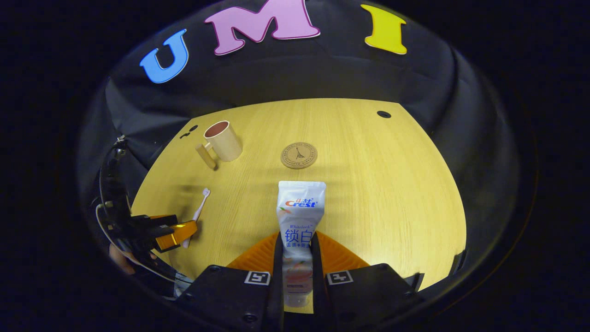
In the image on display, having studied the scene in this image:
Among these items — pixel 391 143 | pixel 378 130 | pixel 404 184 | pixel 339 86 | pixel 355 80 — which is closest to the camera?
pixel 404 184

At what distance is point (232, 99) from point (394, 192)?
72.6 centimetres

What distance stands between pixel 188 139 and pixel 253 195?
0.511 m

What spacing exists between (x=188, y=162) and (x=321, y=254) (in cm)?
54.5

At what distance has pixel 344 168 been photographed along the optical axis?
32.9 cm

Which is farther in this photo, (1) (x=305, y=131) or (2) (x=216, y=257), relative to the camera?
(1) (x=305, y=131)

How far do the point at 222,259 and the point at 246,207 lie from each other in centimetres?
14.3

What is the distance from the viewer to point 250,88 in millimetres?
517

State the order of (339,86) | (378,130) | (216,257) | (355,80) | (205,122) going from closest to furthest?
(216,257) → (378,130) → (355,80) → (339,86) → (205,122)

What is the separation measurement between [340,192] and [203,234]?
32.6 cm

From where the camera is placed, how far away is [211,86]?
47.6 cm

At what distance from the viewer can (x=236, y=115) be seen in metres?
0.595

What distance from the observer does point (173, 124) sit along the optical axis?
642 millimetres

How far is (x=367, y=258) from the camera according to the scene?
7.51 inches

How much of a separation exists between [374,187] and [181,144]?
0.763 meters

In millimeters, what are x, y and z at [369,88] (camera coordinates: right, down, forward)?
(303, -381, 467)

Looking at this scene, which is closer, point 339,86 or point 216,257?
point 216,257

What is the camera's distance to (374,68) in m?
0.369

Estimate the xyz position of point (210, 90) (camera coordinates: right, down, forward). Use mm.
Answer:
(-382, -406, 497)

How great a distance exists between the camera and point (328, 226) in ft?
0.810

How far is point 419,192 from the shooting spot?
245 millimetres

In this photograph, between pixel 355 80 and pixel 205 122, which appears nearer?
pixel 355 80

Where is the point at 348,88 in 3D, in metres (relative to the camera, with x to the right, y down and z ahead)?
(0.215, -0.376, 0.489)
